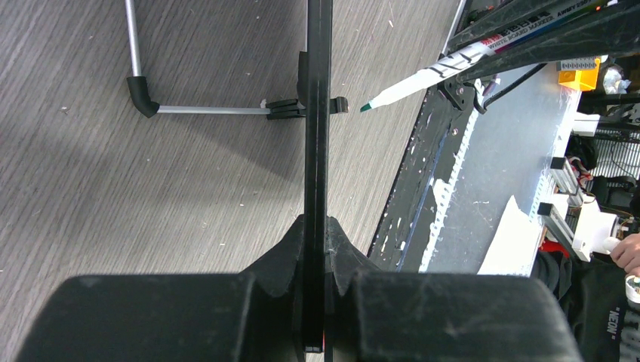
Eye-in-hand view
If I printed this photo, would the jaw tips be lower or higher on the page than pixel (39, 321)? The jaw tips are higher in the photo.
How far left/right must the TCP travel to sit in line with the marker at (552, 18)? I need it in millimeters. Looks like 109 millimeters to the right.
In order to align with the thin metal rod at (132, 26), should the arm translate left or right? Looks like left.
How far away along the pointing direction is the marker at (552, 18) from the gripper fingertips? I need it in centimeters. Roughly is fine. Looks like 7 centimeters.
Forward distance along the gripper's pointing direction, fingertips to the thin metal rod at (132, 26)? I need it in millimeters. Approximately 121 millimeters.
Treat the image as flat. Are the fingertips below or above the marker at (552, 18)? The fingertips appear below the marker at (552, 18) in the image.
